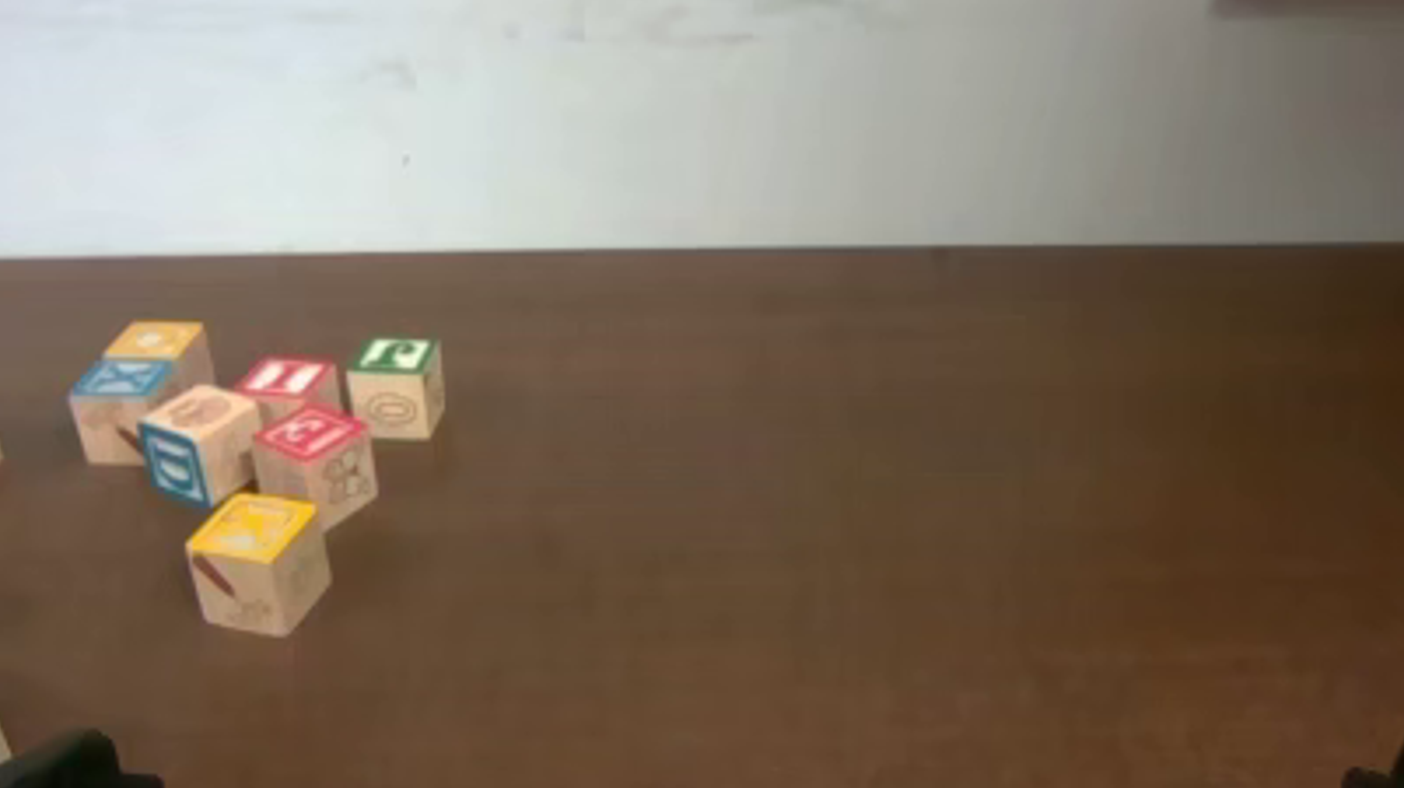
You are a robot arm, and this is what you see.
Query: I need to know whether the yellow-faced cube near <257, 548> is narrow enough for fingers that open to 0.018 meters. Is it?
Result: No.
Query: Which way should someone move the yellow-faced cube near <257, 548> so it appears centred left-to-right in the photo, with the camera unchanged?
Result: Right.
